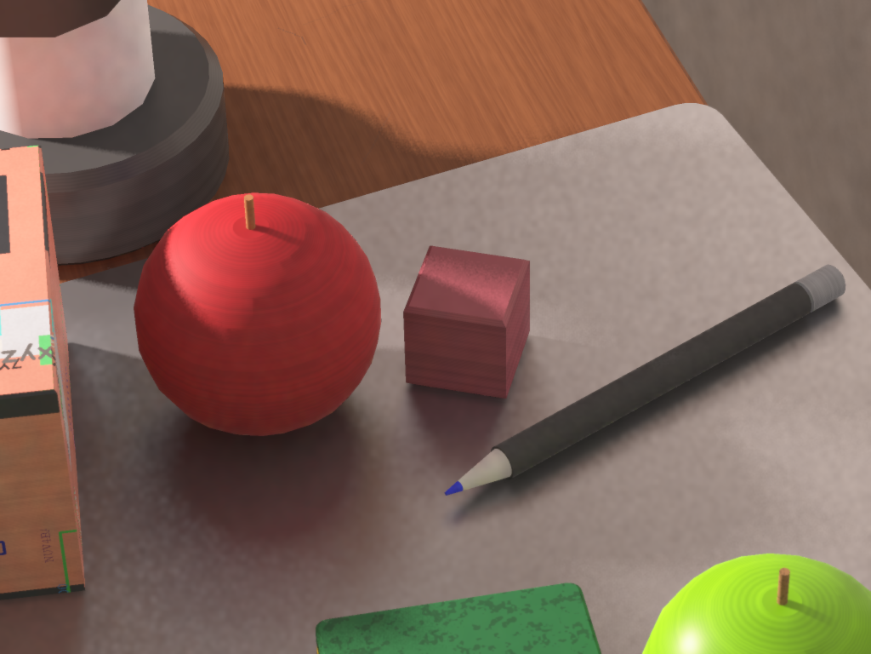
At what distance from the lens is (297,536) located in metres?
0.807

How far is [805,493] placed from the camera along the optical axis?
816mm

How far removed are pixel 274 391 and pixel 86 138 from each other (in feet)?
0.414

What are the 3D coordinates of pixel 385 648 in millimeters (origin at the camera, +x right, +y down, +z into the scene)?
(-12, 79, 737)

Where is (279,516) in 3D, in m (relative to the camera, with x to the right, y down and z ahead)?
(-0.042, 0.051, 0.813)

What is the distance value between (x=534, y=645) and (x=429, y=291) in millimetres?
136

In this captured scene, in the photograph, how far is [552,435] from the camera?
82.2 cm

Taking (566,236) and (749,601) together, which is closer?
(749,601)

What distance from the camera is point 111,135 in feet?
2.908

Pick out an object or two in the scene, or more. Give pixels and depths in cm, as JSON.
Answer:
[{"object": "cube", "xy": [467, 321], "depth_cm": 82.9}]

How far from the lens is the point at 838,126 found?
1.576 m

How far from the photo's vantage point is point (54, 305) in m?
0.788

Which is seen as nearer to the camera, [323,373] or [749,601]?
[749,601]

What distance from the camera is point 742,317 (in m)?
0.855

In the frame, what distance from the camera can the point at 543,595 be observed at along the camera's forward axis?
749mm

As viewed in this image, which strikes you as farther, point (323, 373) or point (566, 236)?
point (566, 236)

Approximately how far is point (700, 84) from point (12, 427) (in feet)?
3.534

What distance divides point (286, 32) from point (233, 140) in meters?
0.059
